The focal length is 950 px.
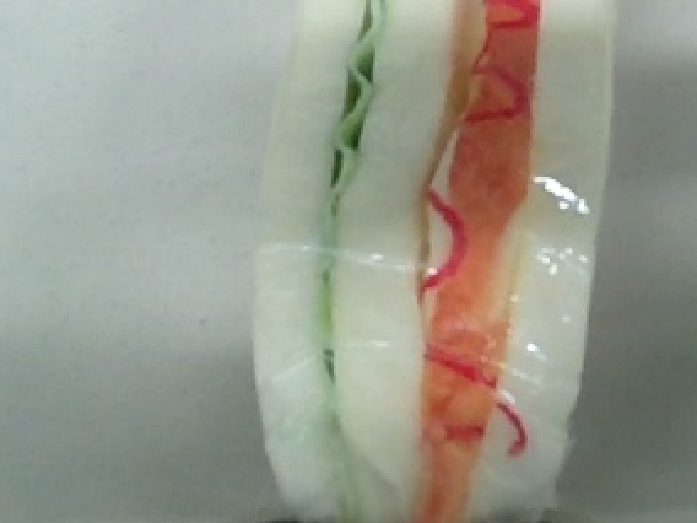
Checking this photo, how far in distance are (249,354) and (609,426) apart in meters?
0.095

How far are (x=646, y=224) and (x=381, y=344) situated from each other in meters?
0.117

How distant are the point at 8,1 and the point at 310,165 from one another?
0.400 feet

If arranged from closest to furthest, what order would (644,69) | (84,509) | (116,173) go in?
(644,69)
(116,173)
(84,509)

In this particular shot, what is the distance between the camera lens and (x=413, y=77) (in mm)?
137

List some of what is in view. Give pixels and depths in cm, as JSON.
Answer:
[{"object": "sandwich", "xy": [440, 298], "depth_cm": 13.4}]

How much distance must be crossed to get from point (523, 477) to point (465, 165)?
0.043m

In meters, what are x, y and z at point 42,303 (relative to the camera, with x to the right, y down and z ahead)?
(-0.075, 0.010, 0.252)

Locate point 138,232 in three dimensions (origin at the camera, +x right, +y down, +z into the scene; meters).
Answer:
(-0.050, -0.008, 0.243)

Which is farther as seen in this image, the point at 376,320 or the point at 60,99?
the point at 60,99

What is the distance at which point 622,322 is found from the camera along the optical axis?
0.775ft

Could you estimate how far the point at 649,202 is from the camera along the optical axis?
0.739 ft

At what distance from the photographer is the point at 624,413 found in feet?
0.802

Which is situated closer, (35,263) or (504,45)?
(504,45)

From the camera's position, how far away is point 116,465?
265 mm

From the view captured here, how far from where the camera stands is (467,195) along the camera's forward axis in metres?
0.135

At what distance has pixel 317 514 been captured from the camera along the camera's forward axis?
0.133 metres

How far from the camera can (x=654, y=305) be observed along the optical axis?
23.4cm
